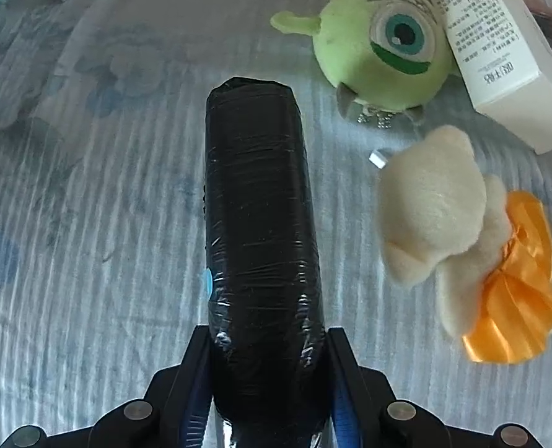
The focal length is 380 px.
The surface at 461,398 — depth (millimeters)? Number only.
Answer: 142
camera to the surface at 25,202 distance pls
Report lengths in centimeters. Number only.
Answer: 19.3
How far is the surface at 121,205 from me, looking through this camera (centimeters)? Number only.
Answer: 18.5
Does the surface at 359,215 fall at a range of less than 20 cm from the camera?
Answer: yes
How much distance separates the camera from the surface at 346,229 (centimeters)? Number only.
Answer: 16.9
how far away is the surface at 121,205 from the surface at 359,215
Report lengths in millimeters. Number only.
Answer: 118
